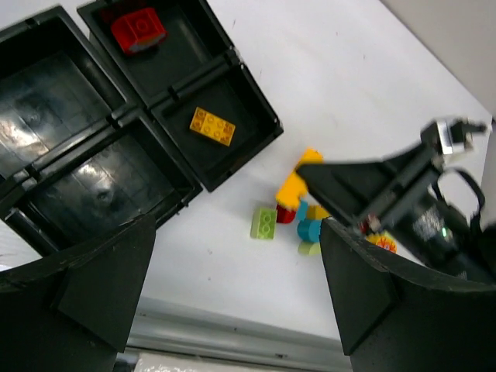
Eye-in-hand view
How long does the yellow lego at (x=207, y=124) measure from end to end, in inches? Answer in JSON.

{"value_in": 2.5}

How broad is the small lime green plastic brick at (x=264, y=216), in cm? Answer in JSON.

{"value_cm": 3.8}

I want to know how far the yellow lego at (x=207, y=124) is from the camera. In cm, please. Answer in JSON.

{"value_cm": 43.0}

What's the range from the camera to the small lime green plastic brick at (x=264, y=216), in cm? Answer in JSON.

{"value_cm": 47.3}

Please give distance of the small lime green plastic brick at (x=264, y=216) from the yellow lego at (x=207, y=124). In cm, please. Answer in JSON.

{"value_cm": 16.4}

